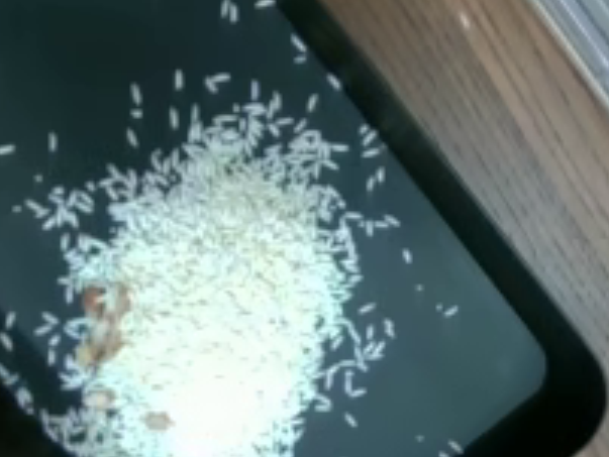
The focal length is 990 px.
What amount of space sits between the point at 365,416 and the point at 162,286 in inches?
3.62

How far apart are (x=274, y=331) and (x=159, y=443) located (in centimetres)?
6.2

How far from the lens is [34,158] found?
36.0 centimetres

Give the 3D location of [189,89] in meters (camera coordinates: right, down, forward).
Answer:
(-0.041, -0.049, 0.358)

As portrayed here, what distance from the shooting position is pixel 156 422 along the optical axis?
374 millimetres

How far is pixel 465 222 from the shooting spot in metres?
0.368

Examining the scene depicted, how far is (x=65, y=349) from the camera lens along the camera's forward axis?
0.369 meters

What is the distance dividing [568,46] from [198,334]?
17.2 centimetres

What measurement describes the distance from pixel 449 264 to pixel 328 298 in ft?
0.155

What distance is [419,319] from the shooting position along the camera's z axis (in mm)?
372

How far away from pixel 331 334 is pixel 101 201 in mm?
98

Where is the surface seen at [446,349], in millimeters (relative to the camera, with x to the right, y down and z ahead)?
(55, 47, 374)

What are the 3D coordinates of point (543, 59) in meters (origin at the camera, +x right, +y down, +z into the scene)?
(0.088, -0.061, 0.362)

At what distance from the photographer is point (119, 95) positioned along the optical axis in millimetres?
358

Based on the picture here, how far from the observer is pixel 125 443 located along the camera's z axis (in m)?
0.375

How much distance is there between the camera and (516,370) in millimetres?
376

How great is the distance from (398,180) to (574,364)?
0.100 m

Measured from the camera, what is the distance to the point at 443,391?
0.376m
